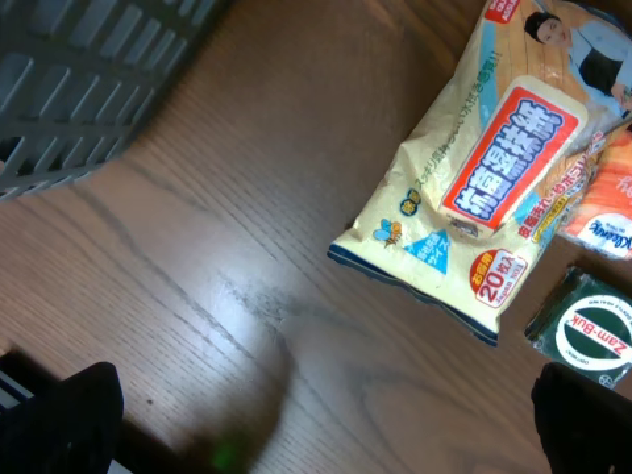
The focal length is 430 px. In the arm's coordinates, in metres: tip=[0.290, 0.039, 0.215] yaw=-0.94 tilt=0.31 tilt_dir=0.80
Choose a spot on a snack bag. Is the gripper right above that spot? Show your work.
Snack bag: pixel (554, 79)
Where the gripper would land: (337, 245)
Error right in the image ≈ 0.122 m
Error up in the image ≈ 0.102 m
Image right, in the arm's axes = (cos(yaw), sin(yaw)) = (cos(-0.94), sin(-0.94)) = (0.590, -0.808)
Image up, in the arm's axes = (-sin(yaw), cos(yaw)) = (0.808, 0.590)
Move = error right * image right + error up * image up = 0.122 * (0.590, -0.808) + 0.102 * (0.808, 0.590) = (0.154, -0.038) m
Target = tip + move = (0.290, 0.039) + (0.154, -0.038) = (0.444, 0.001) m
Length of the move = sqrt(0.154^2 + (-0.038)^2) = 0.159 m
Lined up (within 0.02 m)? 0.159 >= 0.02, so no
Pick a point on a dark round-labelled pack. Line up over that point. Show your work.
Dark round-labelled pack: pixel (593, 329)
Where the gripper would land: (337, 245)
Error right in the image ≈ 0.174 m
Error up in the image ≈ -0.055 m
Image right, in the arm's axes = (cos(yaw), sin(yaw)) = (cos(-0.94), sin(-0.94)) = (0.590, -0.808)
Image up, in the arm's axes = (-sin(yaw), cos(yaw)) = (0.808, 0.590)
Move = error right * image right + error up * image up = 0.174 * (0.590, -0.808) + (-0.055) * (0.808, 0.590) = (0.058, -0.173) m
Target = tip + move = (0.290, 0.039) + (0.058, -0.173) = (0.348, -0.134) m
Length of the move = sqrt(0.058^2 + (-0.173)^2) = 0.182 m
Lined up already (within 0.02 m)? 0.182 >= 0.02, so no
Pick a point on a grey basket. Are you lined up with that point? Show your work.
Grey basket: pixel (37, 78)
Where the gripper would land: (337, 245)
Error right in the image ≈ -0.118 m
Error up in the image ≈ 0.084 m
Image right, in the arm's axes = (cos(yaw), sin(yaw)) = (cos(-0.94), sin(-0.94)) = (0.590, -0.808)
Image up, in the arm's axes = (-sin(yaw), cos(yaw)) = (0.808, 0.590)
Move = error right * image right + error up * image up = -0.118 * (0.590, -0.808) + 0.084 * (0.808, 0.590) = (-0.002, 0.145) m
Target = tip + move = (0.290, 0.039) + (-0.002, 0.145) = (0.288, 0.184) m
Length of the move = sqrt((-0.002)^2 + 0.145^2) = 0.145 m
Lined up (within 0.02 m)? 0.145 >= 0.02, so no
